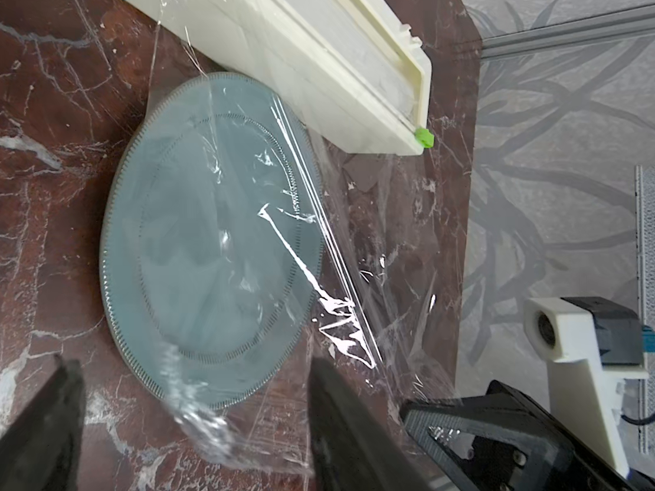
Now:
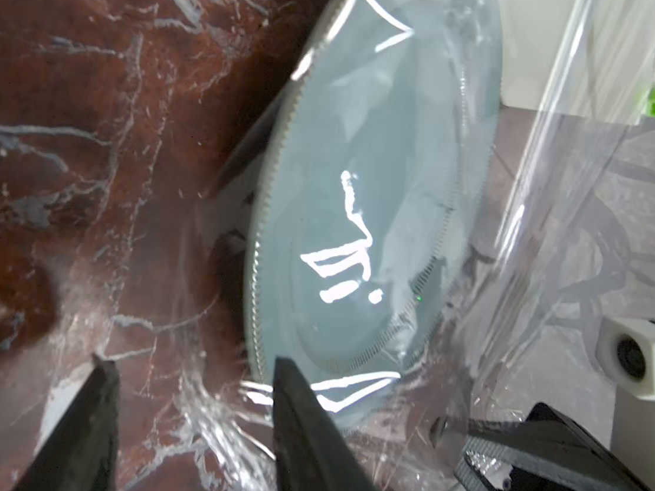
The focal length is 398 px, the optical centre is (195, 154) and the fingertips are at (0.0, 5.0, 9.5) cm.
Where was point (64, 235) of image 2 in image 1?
out of view
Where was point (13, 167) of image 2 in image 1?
out of view
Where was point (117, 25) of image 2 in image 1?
[12, 181]
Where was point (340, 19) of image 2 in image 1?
[141, 141]
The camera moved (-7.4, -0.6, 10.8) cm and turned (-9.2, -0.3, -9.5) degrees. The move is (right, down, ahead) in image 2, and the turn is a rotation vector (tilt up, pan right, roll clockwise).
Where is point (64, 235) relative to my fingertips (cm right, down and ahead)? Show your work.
In image 1: out of view, so can't triangulate
Estimated depth ~ 10.1 cm
Right of the camera ~ -3.3 cm
Down from the camera ~ 1.9 cm
From the fingertips = (right, down, depth) - fingertips = (-3.3, 1.9, 10.1) - (0.0, 5.0, 9.5) = (-3.3, -3.1, 0.6) cm
If I closed now, would that point be between the fingertips? no
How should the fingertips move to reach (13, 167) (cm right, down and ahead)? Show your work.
In image 1: out of view, so can't triangulate
Estimated depth ~ 9.0 cm
Right of the camera = (x - centre x) * depth / focal length = (13 - 195) * 9.0 / 398 = -4.1 cm
Down from the camera = (y - centre y) * depth / focal length = (167 - 154) * 9.0 / 398 = 0.3 cm
From the fingertips = (right, down, depth) - fingertips = (-4.1, 0.3, 9.0) - (0.0, 5.0, 9.5) = (-4.1, -4.7, -0.5) cm
If I closed now, would that point be between the fingertips? no
